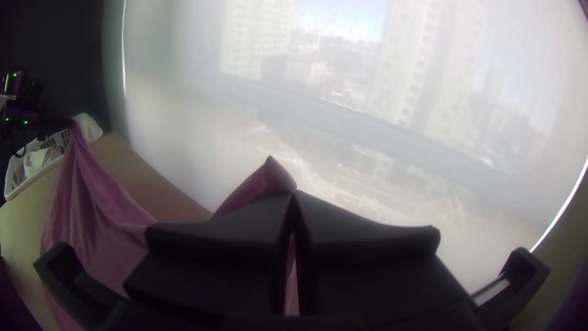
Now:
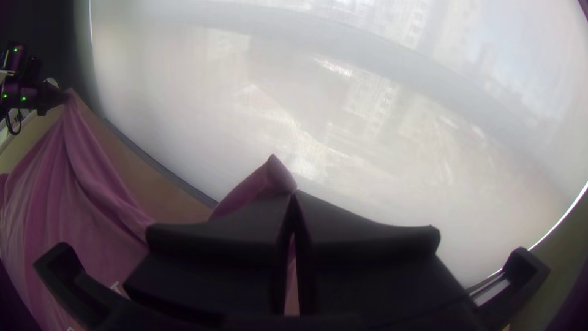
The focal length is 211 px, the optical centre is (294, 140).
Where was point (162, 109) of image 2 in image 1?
[199, 161]
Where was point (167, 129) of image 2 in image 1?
[202, 177]
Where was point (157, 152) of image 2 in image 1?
[189, 194]
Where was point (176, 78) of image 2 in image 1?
[214, 140]
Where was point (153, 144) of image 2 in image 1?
[186, 187]
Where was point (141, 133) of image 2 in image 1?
[175, 177]
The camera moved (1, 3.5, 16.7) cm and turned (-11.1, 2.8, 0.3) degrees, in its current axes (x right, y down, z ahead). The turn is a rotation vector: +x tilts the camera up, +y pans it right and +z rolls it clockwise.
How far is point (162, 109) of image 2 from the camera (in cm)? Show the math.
In image 1: (199, 161)
Lens distortion: too large to triangulate
Depth by eye ≈ 54.6 cm
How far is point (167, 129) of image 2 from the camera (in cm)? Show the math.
In image 1: (202, 177)
Lens distortion: too large to triangulate
Depth by eye ≈ 58.1 cm
